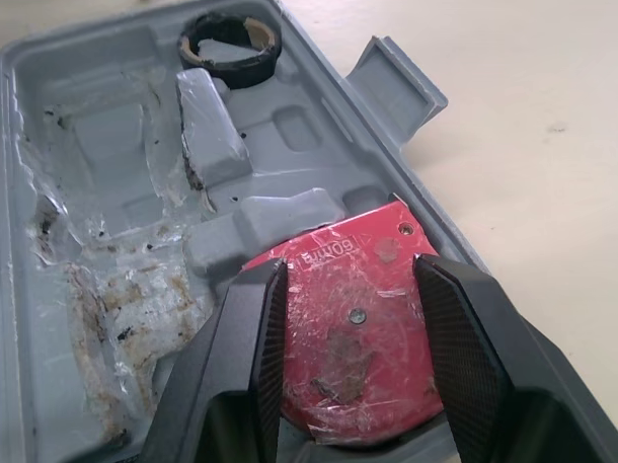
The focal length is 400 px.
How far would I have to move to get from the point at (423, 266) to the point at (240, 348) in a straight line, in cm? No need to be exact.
Around 5 cm
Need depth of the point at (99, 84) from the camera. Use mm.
Around 166 mm
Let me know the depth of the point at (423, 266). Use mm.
Around 96 mm
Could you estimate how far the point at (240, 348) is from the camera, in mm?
Around 63 mm
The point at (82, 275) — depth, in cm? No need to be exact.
Around 12 cm
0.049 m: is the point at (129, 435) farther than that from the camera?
Yes
